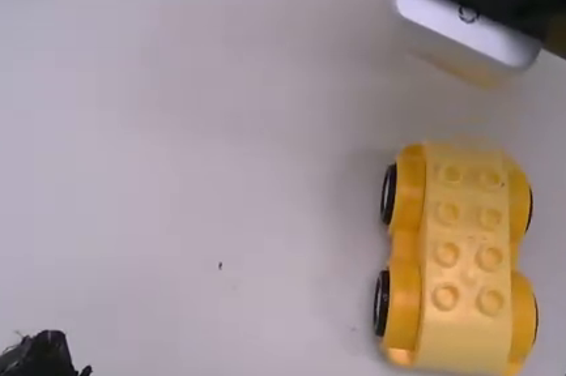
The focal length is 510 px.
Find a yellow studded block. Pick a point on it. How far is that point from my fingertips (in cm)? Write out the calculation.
Where the fingertips would meet: pixel (319, 362), depth ≈ 9.5 cm
Yellow studded block: pixel (455, 308), depth ≈ 18.6 cm
Ahead = object depth − fingertip depth = 18.6 − 9.5 = 9.1 cm
Right of the fingertips ≈ 5.0 cm
Down from the fingertips ≈ 1.3 cm
Distance = √(ahead² + right² + down²) = √(9.1² + 5.0² + 1.3²) = 10.5 cm
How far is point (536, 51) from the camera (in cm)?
13.0
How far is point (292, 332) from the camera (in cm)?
21.8
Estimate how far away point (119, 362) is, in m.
0.212
